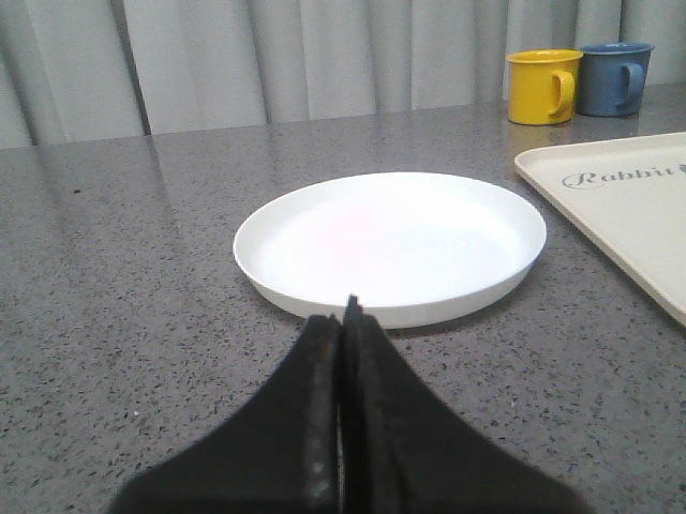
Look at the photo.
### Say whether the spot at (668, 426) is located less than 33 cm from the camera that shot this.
yes

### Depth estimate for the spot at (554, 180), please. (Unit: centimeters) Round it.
42 cm

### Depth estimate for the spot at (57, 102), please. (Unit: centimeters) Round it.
67 cm

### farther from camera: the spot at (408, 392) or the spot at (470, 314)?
the spot at (470, 314)

